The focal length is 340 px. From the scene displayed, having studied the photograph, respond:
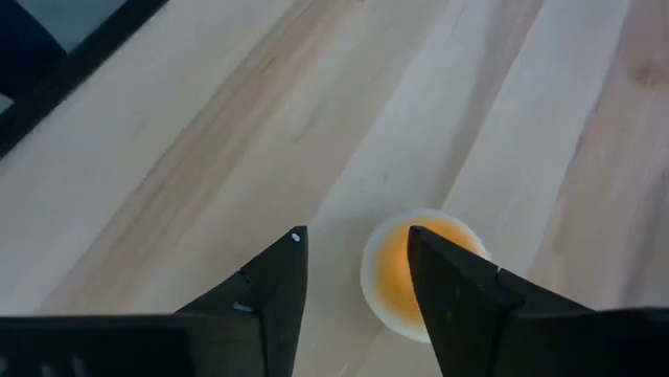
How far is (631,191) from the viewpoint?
0.15 meters

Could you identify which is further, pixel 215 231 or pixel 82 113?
pixel 82 113

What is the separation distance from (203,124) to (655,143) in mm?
217

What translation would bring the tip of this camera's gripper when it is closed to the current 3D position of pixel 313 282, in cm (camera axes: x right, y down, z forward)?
(-1.8, 1.9, 2.8)

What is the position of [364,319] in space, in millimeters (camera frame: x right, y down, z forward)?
(13, 51, 132)

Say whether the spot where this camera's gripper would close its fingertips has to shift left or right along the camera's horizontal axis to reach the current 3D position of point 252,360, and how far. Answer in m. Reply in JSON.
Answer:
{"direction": "left", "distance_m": 0.023}

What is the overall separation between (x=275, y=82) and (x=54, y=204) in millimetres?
114

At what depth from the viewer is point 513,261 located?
140 mm

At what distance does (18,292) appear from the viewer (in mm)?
135

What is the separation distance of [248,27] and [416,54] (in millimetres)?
92

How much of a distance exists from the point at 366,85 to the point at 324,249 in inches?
3.36

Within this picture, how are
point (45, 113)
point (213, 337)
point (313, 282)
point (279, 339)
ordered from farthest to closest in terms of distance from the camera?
point (45, 113), point (313, 282), point (279, 339), point (213, 337)

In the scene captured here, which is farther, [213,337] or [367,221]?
[367,221]

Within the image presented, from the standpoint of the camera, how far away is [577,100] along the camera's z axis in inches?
6.70

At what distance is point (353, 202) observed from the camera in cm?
14.9

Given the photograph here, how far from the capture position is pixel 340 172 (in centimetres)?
15.4

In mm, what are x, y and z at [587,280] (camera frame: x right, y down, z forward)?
(105, 38, 138)

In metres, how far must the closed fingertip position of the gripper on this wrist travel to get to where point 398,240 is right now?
0.02

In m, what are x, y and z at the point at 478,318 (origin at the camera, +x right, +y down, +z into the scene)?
(0.029, 0.026, 0.066)

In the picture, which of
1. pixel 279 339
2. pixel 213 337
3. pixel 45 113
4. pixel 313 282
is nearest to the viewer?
pixel 213 337

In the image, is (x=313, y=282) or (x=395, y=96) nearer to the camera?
(x=313, y=282)

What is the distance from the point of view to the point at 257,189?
0.495 ft

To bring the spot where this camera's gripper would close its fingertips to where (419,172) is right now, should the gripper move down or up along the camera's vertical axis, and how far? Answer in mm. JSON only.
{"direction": "up", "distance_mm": 25}

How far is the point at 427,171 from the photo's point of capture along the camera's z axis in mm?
155

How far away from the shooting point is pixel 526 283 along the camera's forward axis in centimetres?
6.8

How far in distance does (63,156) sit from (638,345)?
200 mm

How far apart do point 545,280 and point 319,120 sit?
119mm
